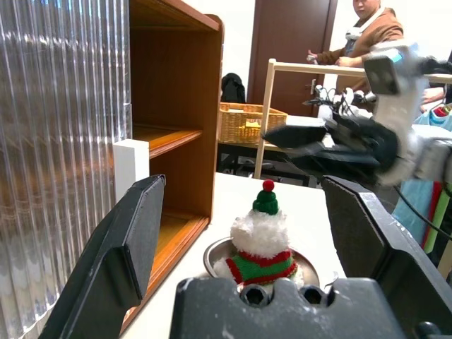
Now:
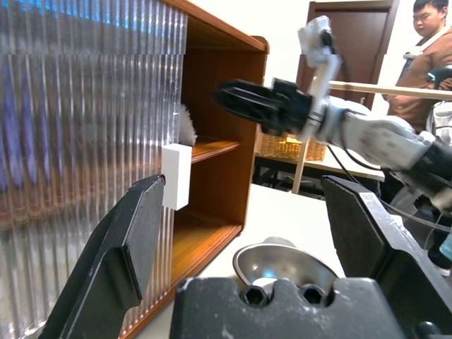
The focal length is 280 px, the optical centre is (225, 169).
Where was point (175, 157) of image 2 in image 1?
[130, 154]
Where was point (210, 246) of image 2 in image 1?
[178, 244]
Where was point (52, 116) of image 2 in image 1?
out of view
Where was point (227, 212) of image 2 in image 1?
[192, 206]
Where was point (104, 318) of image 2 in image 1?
on the gripper
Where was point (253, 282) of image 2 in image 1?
hidden
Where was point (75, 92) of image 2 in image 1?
out of view
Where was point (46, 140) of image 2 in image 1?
out of view
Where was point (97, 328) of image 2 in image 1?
on the gripper
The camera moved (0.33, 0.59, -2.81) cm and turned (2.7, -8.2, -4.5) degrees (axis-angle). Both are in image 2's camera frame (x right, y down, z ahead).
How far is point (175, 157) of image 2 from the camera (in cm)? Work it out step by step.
Match in image 1: (130, 154)
Lens distortion: small
With the camera's turn undone = (130, 154) rotated by (-2.7, 8.2, 4.5) degrees = (174, 162)
Disparity in y = 162 − 157 = 5 px, too small to triangulate
Estimated depth ≈ 25.0 cm
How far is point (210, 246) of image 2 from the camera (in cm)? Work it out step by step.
Match in image 1: (178, 244)
Lens distortion: small
With the camera's turn undone = (178, 244) rotated by (-2.7, 8.2, 4.5) degrees = (212, 255)
Disparity in y = 255 − 246 = 9 px, too small to triangulate
Estimated depth ≈ 45.2 cm
